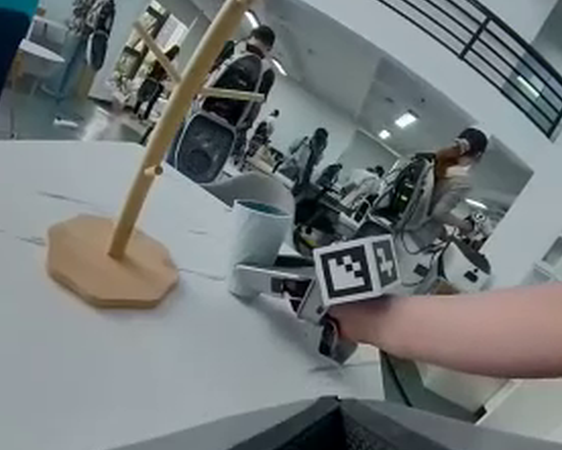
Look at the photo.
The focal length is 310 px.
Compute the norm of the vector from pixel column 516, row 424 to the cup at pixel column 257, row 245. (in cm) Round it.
about 197 cm
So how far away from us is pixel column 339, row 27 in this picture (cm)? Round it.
about 334 cm
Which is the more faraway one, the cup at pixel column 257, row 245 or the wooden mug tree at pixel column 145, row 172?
the cup
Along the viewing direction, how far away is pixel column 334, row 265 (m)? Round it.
about 0.33 m
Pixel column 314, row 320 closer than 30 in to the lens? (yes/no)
yes
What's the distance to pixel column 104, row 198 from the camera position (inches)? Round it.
about 18 in
